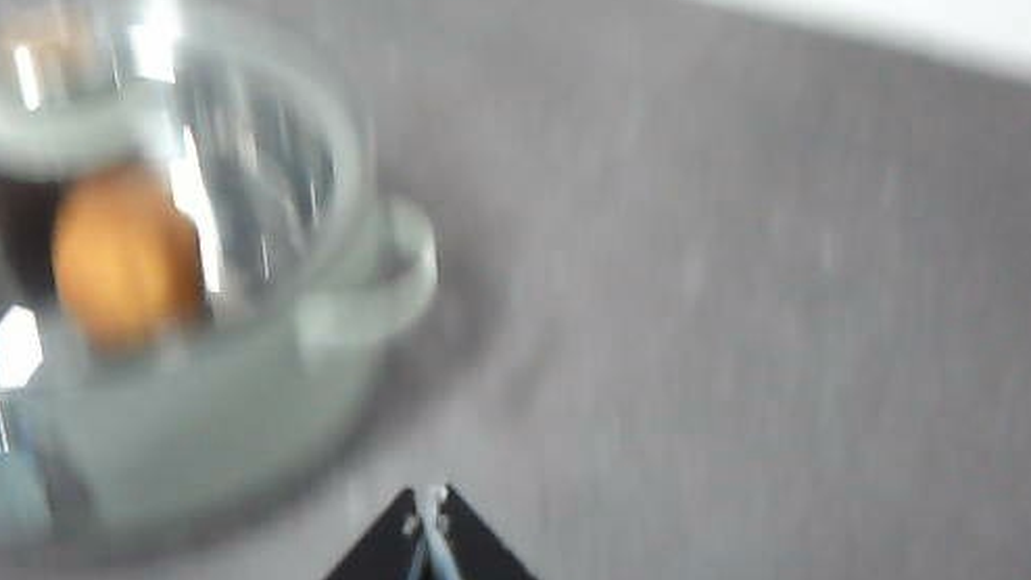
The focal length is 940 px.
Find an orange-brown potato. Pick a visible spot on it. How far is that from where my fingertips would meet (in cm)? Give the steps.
Where the fingertips would meet: pixel (426, 512), depth ≈ 13.4 cm
Orange-brown potato: pixel (126, 249), depth ≈ 39.5 cm
Forward = object depth - fingertip depth = 39.5 - 13.4 = 26.1 cm
Right of the fingertips ≈ -12.6 cm
Down from the fingertips ≈ -6.0 cm
Straight-line distance = √(forward² + right² + down²) = √(26.1² + (-12.6)² + (-6.0)²) = 29.6 cm
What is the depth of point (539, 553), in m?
0.42
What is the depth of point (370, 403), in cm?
47.4
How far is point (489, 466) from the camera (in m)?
0.45
